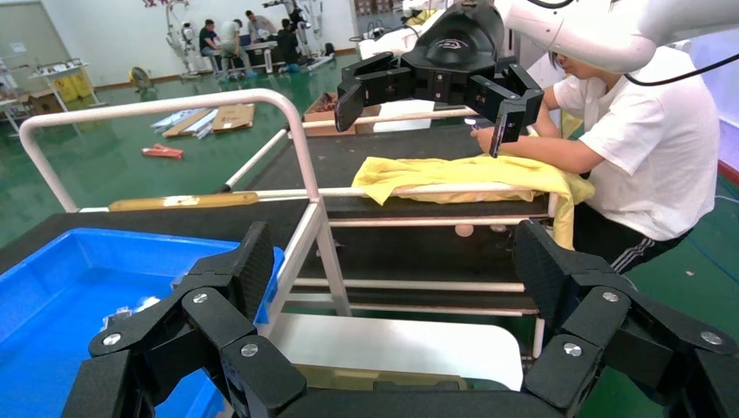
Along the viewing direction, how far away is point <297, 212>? 77.4 centimetres.
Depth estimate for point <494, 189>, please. 108.6 centimetres.
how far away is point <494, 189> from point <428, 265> 49.5 centimetres.
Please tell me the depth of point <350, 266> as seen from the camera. 153.0 centimetres.
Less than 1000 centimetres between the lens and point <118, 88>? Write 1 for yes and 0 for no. 1
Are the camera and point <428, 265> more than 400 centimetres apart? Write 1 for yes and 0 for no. 0
